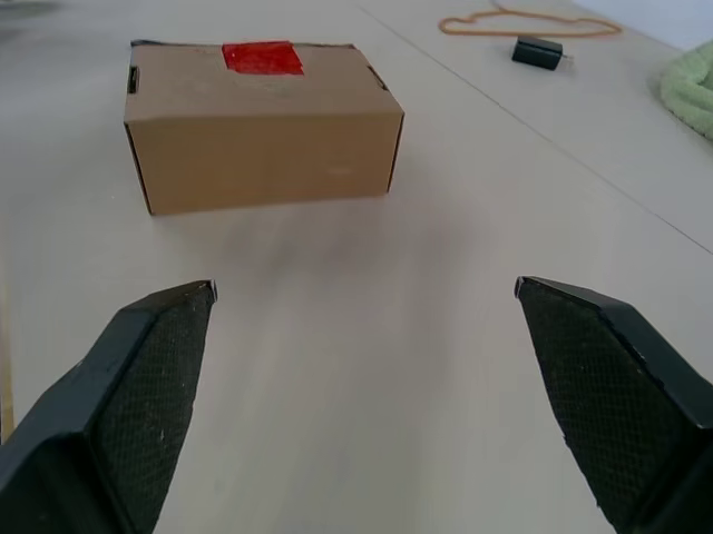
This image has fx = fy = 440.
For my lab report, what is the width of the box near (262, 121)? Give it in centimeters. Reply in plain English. Around 14.9 cm, I'd say.
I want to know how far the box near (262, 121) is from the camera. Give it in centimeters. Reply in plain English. About 23.4 cm.
